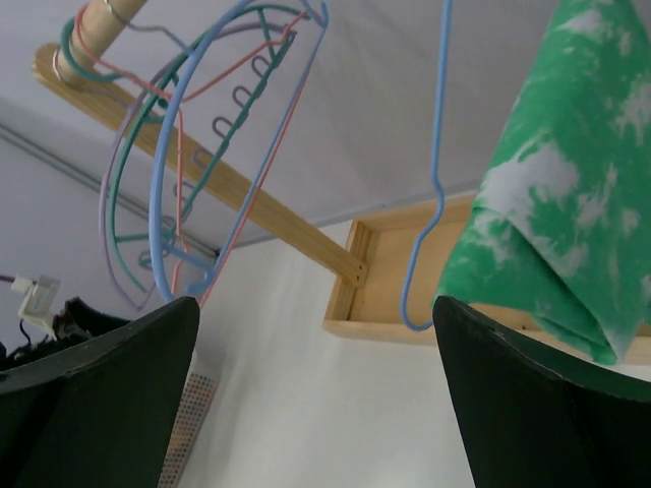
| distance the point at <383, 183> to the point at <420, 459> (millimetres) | 492 |
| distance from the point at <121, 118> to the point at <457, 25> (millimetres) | 423 |
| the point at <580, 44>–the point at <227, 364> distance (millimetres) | 863 |
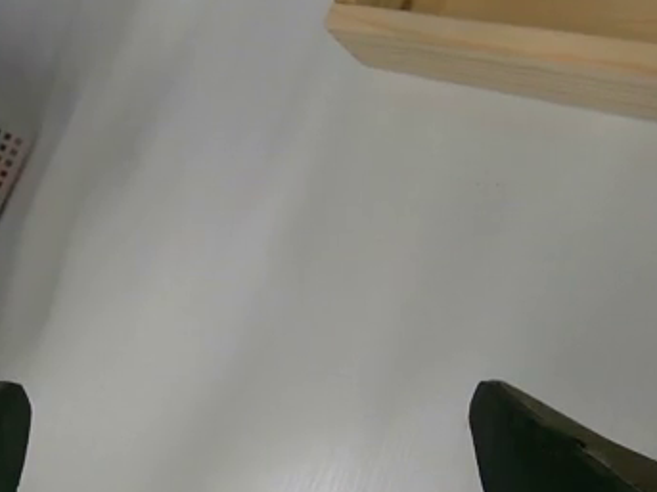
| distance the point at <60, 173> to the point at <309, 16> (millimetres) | 262 |
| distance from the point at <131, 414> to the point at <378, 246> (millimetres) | 216 |
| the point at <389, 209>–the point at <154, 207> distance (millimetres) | 201 |
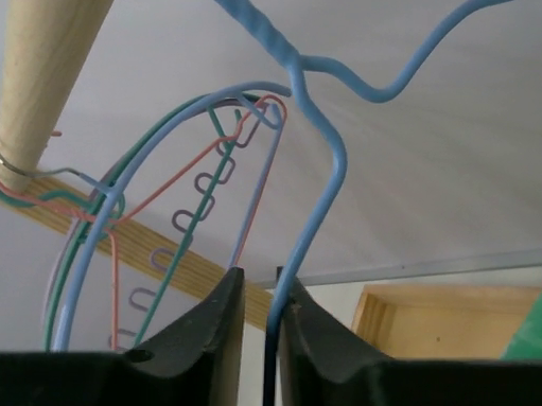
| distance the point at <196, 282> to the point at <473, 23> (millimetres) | 379 |
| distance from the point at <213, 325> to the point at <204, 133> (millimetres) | 526 |
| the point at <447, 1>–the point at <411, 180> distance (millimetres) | 242 |
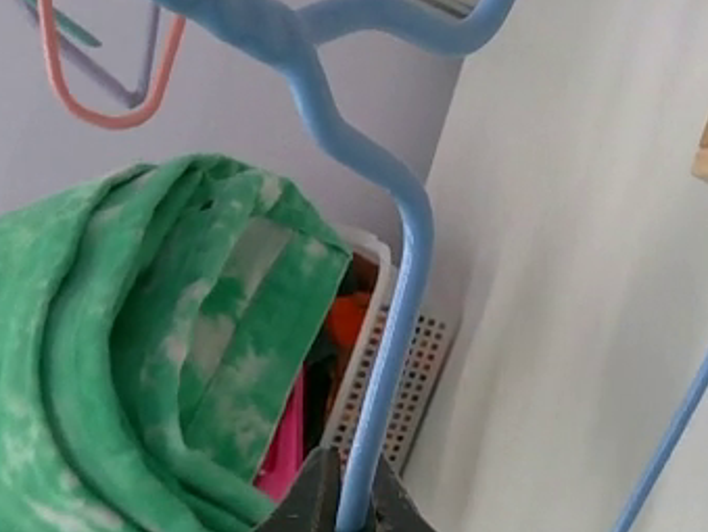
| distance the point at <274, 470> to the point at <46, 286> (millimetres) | 432 |
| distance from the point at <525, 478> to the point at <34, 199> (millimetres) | 627 |
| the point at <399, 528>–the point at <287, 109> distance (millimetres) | 944 |
